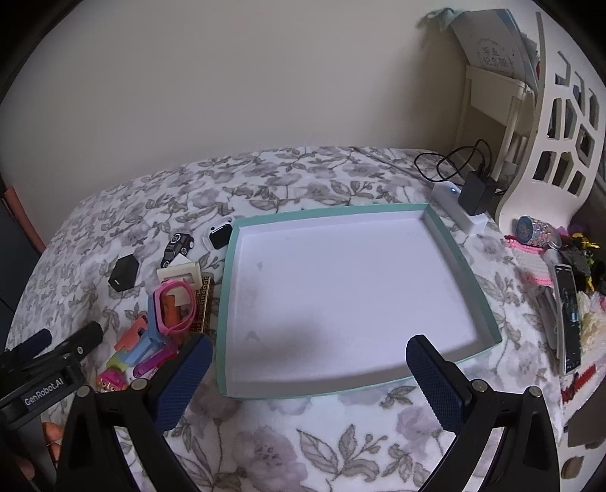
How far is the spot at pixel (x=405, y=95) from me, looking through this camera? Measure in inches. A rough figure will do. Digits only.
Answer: 17
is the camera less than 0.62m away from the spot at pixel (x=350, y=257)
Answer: Yes.
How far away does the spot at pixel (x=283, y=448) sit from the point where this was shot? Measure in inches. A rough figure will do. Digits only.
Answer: 6
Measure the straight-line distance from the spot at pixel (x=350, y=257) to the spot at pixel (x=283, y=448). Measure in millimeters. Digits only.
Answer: 232
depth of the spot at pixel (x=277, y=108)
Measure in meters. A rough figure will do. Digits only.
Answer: 0.47
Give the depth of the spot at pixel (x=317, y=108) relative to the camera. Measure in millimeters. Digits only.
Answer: 470
